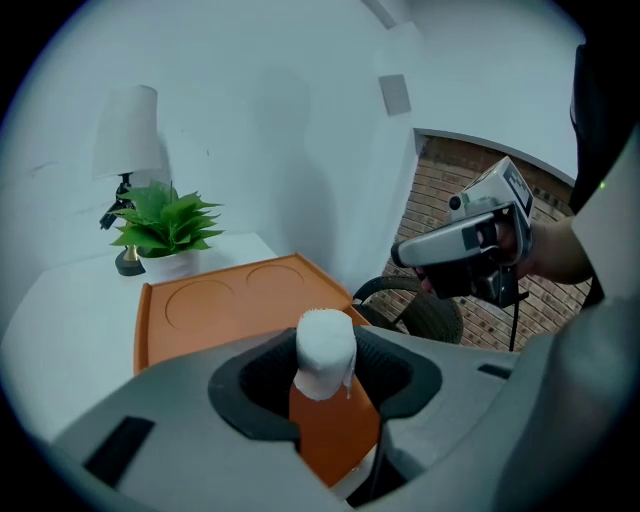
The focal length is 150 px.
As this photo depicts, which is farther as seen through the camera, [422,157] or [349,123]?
[422,157]

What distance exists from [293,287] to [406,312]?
0.753m

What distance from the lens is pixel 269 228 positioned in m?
0.558

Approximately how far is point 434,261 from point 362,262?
0.981 metres

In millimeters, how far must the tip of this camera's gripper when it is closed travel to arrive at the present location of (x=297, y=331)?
32

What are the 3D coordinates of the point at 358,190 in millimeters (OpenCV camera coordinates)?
(197, -351, 783)

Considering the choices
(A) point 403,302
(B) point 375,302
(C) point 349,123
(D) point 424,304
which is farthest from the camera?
(B) point 375,302

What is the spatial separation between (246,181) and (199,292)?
15.83 inches

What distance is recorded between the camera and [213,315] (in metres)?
0.133

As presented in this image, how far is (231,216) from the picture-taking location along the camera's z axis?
442 mm

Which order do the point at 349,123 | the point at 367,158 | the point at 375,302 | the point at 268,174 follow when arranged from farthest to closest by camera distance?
the point at 375,302
the point at 367,158
the point at 349,123
the point at 268,174

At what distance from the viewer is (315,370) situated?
2.94 inches

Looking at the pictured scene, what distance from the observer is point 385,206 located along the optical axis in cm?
85.6

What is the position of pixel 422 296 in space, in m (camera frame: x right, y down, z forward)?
(0.504, 0.214, 0.667)

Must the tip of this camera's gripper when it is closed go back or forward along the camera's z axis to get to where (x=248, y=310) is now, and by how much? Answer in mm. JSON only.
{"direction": "forward", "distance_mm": 44}

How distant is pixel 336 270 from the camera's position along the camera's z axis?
3.270 ft

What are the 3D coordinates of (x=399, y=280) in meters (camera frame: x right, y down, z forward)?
(0.417, 0.143, 0.763)

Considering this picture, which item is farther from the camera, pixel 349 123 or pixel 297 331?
pixel 349 123

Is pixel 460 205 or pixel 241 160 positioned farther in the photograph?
pixel 241 160

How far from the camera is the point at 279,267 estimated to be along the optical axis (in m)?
0.238

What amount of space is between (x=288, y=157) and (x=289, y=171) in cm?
5.0

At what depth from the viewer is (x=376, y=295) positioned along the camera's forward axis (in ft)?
3.979

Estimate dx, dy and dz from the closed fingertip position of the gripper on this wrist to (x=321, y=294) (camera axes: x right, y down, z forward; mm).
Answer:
(-9, 2, 94)

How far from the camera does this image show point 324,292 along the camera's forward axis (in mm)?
209

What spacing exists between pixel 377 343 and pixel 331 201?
70.3cm

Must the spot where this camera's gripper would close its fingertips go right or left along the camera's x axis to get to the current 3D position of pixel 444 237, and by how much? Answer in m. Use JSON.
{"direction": "right", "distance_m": 0.093}

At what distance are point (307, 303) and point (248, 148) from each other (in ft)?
1.573
